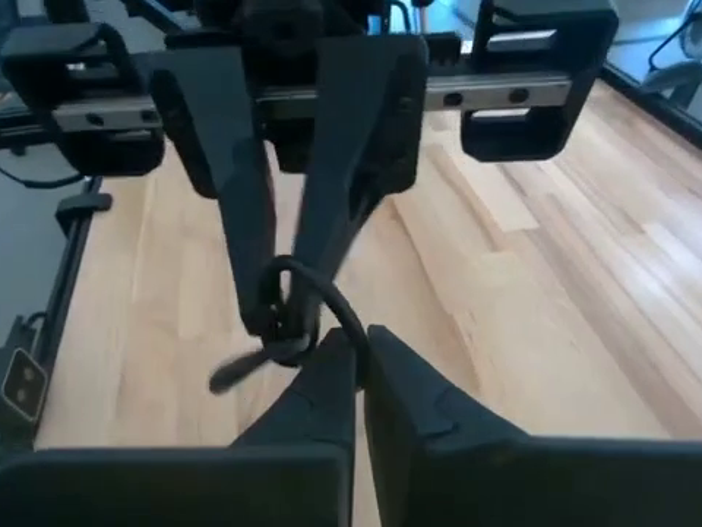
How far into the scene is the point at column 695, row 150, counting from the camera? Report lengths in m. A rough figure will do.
0.61m.
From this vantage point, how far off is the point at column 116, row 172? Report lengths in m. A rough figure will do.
0.18m.
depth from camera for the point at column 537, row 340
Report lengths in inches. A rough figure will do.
16in.
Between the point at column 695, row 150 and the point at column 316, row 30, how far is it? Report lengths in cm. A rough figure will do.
64cm.
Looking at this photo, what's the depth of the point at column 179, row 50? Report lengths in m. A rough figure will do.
0.13m.
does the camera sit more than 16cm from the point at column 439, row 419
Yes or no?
No.
